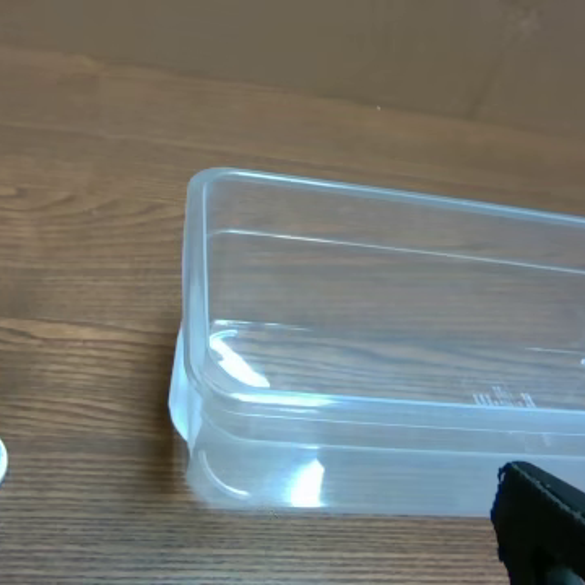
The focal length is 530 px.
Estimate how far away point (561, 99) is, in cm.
61.6
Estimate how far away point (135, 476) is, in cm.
23.7
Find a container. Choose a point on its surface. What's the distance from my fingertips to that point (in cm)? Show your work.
Where the fingertips would meet: at (236, 481), depth ≈ 9.5 cm
Container: at (418, 327), depth ≈ 32.4 cm
Ahead = object depth - fingertip depth = 32.4 - 9.5 = 22.9 cm
Right of the fingertips ≈ 10.9 cm
Down from the fingertips ≈ -1.3 cm
Total distance = sqrt(ahead^2 + right^2 + down^2) = sqrt(22.9^2 + 10.9^2 + (-1.3)^2) = 25.4 cm
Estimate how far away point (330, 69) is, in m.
0.57
